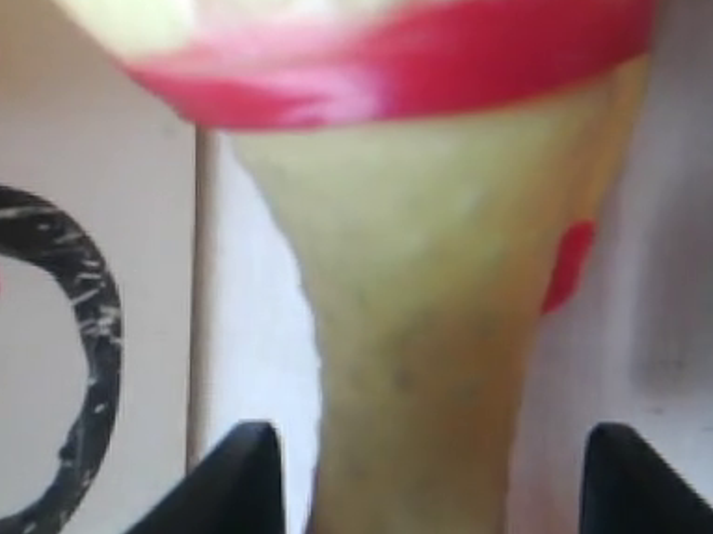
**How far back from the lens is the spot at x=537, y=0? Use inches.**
About 2.8 inches.

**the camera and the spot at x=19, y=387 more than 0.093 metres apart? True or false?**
True.

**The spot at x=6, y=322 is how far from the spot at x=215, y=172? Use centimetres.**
About 5.5 centimetres.

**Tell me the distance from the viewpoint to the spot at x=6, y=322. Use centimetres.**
About 16.0 centimetres.

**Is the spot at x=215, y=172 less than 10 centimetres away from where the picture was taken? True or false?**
False.

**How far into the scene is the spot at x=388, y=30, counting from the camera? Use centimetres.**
About 6.9 centimetres.

